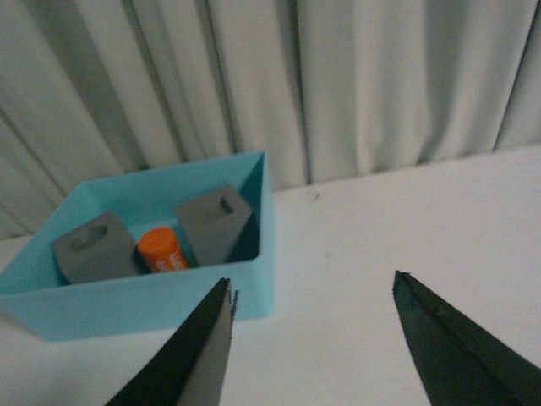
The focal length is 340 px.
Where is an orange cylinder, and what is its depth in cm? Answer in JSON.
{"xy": [158, 245], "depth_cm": 41.8}
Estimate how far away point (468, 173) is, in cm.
55.6
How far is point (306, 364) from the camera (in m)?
0.349
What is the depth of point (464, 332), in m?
0.072
